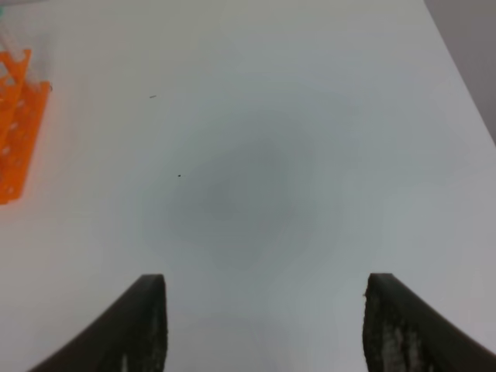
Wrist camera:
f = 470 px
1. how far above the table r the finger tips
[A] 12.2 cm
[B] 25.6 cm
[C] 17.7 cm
B
